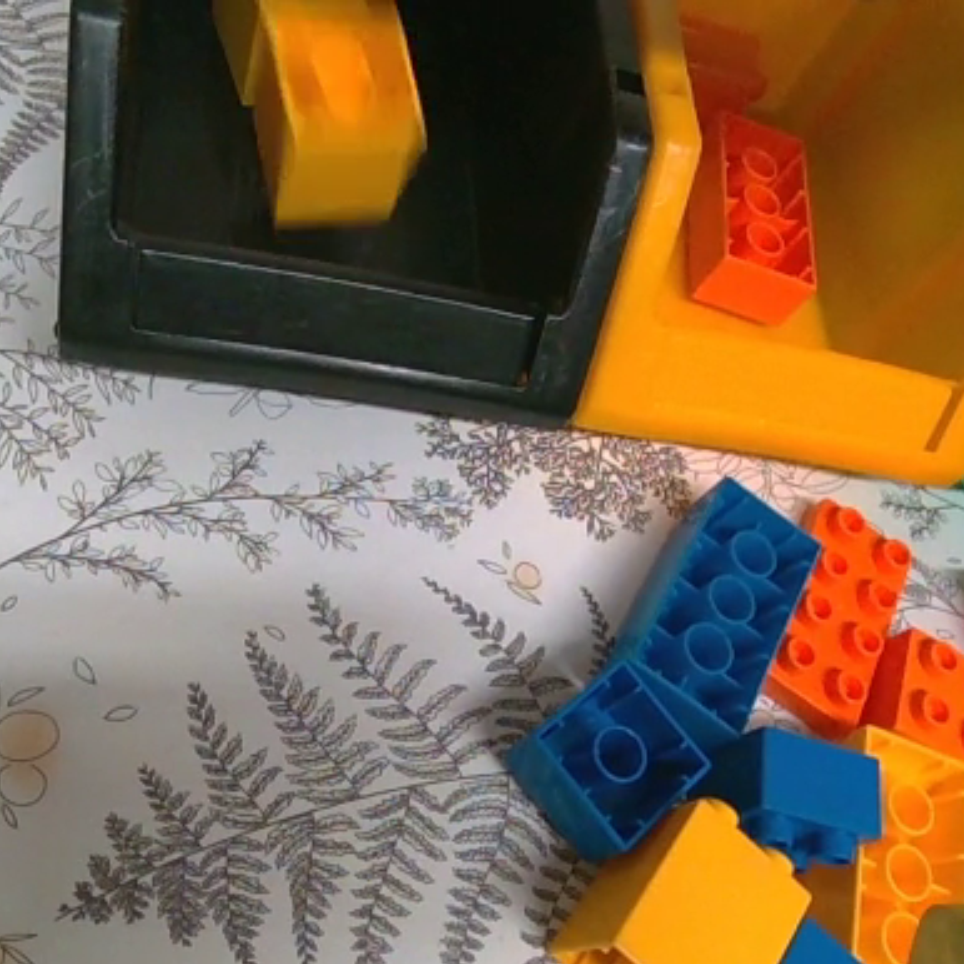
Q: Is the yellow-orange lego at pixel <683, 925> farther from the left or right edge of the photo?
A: left
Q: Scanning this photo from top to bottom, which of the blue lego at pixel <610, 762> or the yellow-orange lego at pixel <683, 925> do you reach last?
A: the yellow-orange lego
